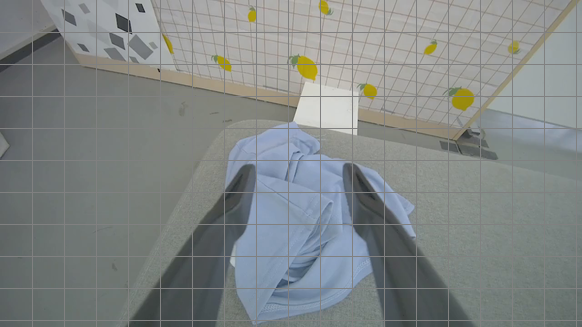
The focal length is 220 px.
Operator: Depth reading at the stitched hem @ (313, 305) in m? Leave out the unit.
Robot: 0.248
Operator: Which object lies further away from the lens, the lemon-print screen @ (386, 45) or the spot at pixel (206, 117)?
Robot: spot at pixel (206, 117)
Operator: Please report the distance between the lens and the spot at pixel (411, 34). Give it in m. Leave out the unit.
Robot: 0.677
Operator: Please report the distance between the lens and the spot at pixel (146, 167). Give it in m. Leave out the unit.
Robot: 0.771
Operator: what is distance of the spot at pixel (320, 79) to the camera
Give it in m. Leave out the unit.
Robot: 0.868
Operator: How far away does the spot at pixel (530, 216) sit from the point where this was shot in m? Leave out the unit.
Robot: 0.332
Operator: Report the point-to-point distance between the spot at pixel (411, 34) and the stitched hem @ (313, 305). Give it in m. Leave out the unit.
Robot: 0.779
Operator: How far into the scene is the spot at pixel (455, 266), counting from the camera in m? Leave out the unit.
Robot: 0.278
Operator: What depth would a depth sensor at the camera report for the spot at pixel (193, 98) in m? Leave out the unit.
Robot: 1.010
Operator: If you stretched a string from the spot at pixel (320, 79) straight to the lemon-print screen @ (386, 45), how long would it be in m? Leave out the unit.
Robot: 0.256
